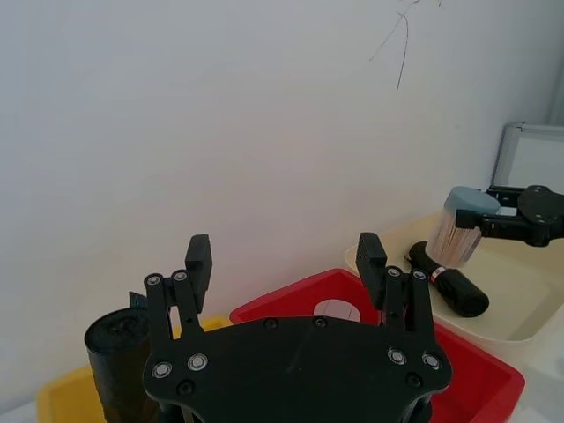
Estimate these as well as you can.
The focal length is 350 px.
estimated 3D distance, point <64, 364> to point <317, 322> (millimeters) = 363
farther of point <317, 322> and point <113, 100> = point <113, 100>
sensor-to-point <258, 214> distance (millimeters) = 473
